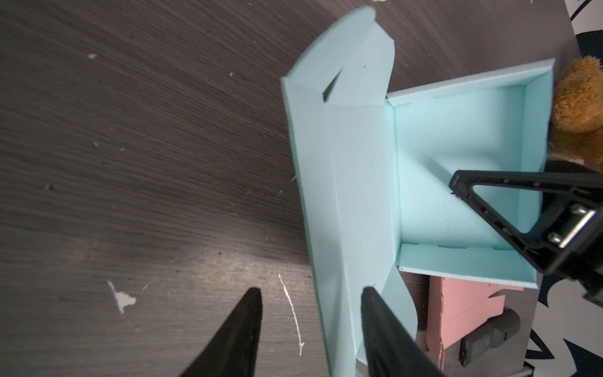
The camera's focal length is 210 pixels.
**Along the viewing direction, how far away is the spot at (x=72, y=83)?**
10.7 centimeters.

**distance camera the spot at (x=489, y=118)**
17.5 centimeters.

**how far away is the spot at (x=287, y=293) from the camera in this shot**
17.6 centimeters.

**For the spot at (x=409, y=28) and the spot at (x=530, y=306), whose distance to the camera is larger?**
The spot at (x=530, y=306).

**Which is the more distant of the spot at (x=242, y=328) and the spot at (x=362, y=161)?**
The spot at (x=362, y=161).

